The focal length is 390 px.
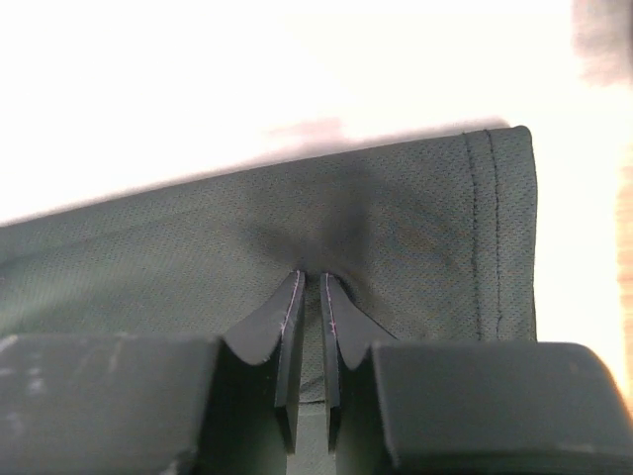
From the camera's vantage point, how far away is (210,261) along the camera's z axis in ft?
0.486

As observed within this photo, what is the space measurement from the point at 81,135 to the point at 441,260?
14.7cm

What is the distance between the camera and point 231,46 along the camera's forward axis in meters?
0.136

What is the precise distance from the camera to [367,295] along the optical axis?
0.142m

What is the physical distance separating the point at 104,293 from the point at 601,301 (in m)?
0.190

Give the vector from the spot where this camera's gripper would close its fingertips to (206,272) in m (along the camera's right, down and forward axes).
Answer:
(-0.040, -0.004, 0.000)

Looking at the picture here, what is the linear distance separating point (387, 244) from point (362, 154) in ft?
0.107

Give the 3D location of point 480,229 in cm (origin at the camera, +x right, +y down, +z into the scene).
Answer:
(5.5, -0.3, 13.1)

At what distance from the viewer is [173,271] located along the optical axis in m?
0.151

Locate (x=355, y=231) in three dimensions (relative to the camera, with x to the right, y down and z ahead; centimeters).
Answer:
(1.3, -0.2, 13.9)

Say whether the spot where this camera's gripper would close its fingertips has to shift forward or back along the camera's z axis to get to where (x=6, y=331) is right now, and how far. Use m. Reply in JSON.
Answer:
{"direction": "forward", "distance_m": 0.020}

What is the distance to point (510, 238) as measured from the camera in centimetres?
13.0

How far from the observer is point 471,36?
0.124 m

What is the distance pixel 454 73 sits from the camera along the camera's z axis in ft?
0.417

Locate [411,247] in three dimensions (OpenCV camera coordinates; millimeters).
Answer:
(33, 4, 137)

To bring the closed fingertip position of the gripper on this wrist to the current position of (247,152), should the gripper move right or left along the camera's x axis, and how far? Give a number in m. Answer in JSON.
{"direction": "left", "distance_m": 0.023}

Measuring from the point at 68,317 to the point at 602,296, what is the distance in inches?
8.26

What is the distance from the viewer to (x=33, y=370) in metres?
0.033

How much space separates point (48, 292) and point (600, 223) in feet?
0.700

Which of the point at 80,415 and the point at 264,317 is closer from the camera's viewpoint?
the point at 80,415

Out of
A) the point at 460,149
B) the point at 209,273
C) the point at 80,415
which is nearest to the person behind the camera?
the point at 80,415

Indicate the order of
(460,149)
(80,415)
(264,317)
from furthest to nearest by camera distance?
(460,149) > (264,317) > (80,415)

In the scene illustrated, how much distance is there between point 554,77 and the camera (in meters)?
0.123

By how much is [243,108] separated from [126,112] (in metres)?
0.048

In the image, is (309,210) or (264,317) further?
(309,210)

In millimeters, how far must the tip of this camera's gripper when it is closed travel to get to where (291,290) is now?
27
